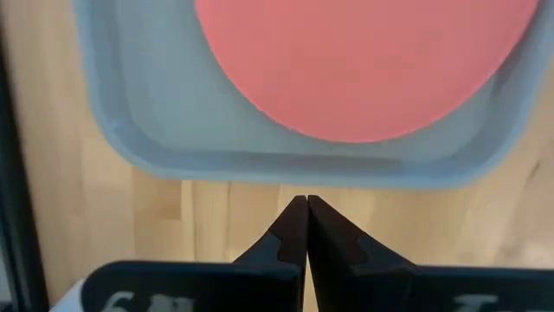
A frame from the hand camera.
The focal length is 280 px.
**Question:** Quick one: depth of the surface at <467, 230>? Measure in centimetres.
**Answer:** 28.2 centimetres from the camera.

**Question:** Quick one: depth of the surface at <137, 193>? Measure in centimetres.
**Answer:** 27.0 centimetres from the camera.

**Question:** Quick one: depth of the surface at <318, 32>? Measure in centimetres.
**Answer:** 21.6 centimetres from the camera.

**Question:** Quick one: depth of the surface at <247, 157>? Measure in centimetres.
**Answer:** 25.4 centimetres from the camera.

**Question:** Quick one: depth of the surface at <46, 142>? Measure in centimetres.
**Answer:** 25.5 centimetres from the camera.

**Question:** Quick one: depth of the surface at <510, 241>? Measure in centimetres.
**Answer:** 28.6 centimetres from the camera.

